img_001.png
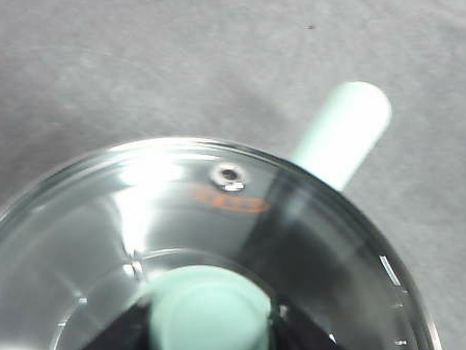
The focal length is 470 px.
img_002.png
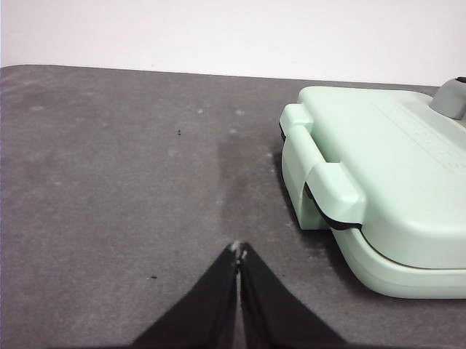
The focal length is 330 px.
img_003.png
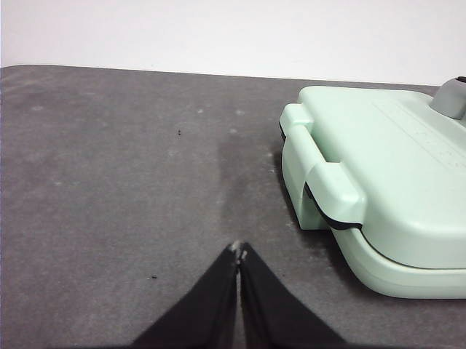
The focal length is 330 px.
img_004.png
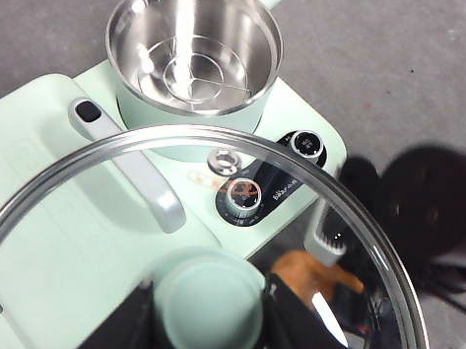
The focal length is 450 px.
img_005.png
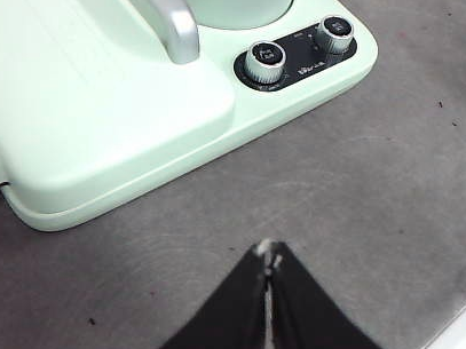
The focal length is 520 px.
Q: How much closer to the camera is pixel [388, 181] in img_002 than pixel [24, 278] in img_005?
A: 15.2 centimetres
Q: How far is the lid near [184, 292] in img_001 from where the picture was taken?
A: 10.8 centimetres
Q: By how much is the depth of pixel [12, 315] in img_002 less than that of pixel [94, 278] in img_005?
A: 17.0 centimetres
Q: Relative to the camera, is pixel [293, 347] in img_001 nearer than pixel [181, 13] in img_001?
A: Yep
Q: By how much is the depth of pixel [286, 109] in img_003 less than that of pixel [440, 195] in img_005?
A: 12.1 centimetres
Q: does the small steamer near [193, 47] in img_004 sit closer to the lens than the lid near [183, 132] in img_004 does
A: Nope
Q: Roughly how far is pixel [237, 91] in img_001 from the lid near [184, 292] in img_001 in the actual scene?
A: 28.5 centimetres
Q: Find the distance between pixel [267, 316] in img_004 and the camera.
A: 10.9 centimetres
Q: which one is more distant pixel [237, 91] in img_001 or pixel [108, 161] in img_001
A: Pixel [237, 91] in img_001
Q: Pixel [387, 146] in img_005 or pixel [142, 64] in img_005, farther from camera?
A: Pixel [387, 146] in img_005
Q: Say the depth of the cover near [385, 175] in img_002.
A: 22.8 centimetres
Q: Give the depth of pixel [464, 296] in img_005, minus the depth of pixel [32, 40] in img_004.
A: -12.9 centimetres
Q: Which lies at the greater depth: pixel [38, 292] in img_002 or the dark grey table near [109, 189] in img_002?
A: The dark grey table near [109, 189] in img_002
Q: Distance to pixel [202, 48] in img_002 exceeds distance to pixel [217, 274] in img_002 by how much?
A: 55.2 centimetres
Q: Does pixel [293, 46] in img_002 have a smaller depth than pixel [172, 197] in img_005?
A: Nope
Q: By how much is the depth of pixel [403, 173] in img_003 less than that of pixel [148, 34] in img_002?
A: 39.1 centimetres
